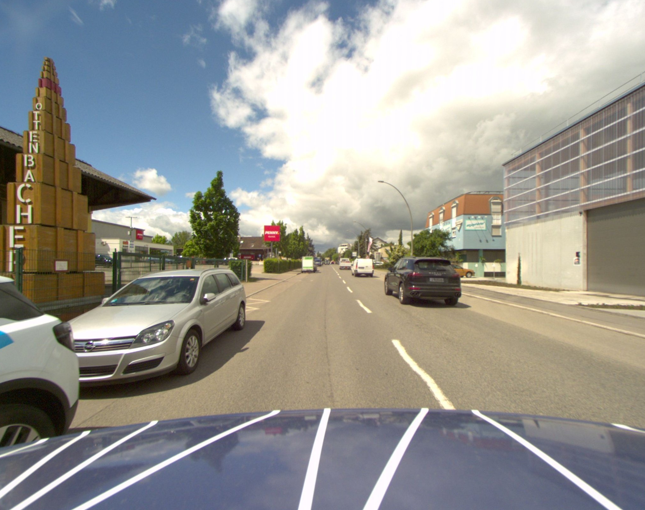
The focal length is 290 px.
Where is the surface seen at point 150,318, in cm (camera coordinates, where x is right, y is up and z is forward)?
(-247, -91, 417)

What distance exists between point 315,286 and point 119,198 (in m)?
13.0

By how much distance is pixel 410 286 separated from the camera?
28.8 feet

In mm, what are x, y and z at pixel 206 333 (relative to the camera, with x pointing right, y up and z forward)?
(-1900, -1303, 4735)

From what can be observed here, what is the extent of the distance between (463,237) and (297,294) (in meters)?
32.7

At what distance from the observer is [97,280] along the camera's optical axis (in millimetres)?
8044

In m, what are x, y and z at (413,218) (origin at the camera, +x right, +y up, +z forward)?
(9.35, 3.68, 29.60)

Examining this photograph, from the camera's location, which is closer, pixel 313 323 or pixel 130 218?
pixel 313 323

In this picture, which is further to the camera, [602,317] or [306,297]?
[306,297]

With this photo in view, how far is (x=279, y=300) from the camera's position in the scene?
43.4 ft

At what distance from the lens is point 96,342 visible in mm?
3442

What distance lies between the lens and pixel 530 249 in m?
26.5

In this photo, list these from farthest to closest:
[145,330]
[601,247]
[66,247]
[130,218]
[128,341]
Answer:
[130,218], [601,247], [66,247], [145,330], [128,341]

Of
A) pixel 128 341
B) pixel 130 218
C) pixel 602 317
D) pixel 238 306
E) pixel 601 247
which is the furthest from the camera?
pixel 130 218

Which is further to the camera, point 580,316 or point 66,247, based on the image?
point 580,316

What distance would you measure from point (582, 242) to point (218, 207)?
2790 centimetres

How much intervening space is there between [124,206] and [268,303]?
1169cm

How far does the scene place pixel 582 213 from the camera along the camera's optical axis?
2108cm

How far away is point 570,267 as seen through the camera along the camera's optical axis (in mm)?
22080

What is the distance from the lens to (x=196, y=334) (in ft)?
14.4

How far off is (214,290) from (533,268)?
29.6 m

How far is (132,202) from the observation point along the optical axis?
17196 millimetres

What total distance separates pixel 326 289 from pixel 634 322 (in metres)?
12.7
